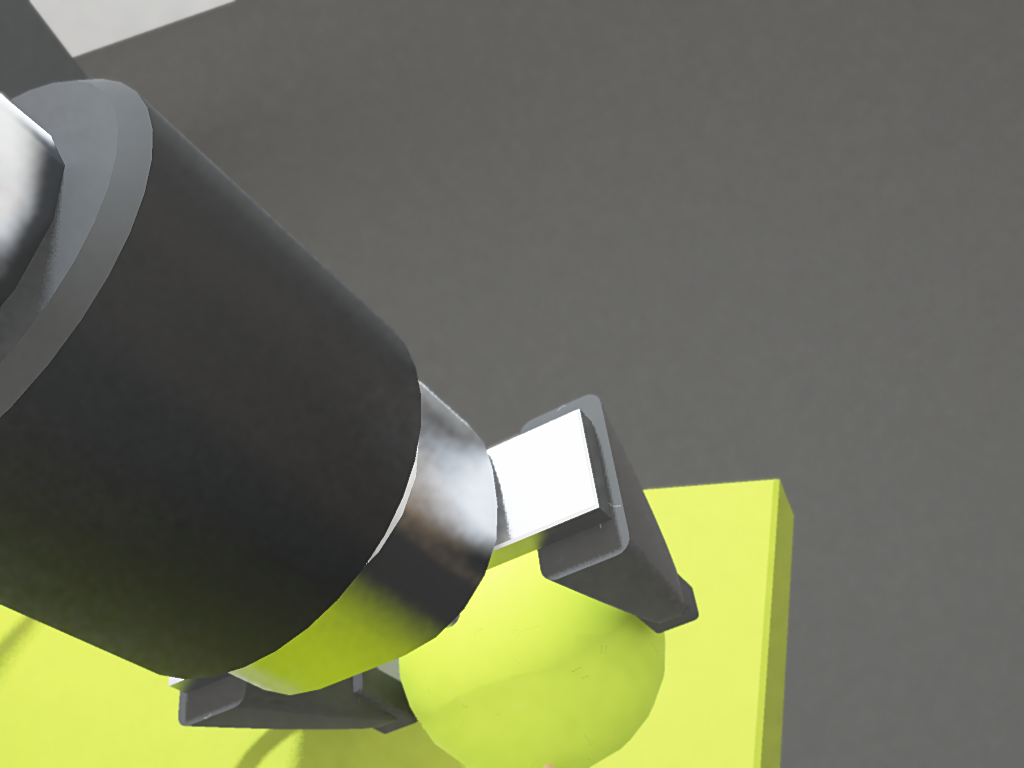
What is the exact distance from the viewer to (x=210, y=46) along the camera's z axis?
11.087ft

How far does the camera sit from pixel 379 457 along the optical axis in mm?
171

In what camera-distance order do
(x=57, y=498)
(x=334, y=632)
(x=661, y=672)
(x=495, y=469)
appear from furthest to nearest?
1. (x=661, y=672)
2. (x=495, y=469)
3. (x=334, y=632)
4. (x=57, y=498)

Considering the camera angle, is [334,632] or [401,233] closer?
[334,632]

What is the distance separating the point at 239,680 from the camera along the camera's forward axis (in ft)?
0.746

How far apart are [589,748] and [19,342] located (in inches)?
6.47

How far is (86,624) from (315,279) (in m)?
0.059

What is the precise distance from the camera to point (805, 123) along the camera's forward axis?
6.479 ft

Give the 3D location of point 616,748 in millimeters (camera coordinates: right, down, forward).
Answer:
(24, 83, 258)

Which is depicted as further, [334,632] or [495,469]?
[495,469]

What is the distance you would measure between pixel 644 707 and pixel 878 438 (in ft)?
4.234

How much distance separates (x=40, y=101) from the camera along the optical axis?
0.163m

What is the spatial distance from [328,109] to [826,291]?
151.8 centimetres

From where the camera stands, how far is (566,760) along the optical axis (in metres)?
0.250

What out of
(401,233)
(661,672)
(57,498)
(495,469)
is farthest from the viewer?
(401,233)

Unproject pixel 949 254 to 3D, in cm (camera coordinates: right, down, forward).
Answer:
(62.9, -18.6, 163.3)

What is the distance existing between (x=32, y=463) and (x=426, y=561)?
0.233ft

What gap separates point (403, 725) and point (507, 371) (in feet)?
5.174

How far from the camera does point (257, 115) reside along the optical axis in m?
2.912

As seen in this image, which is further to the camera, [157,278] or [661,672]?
[661,672]

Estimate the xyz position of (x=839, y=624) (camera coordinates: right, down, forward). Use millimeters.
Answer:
(379, 278, 1313)

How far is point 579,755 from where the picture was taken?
0.250 m

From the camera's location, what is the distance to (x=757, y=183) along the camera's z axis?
1.916 meters
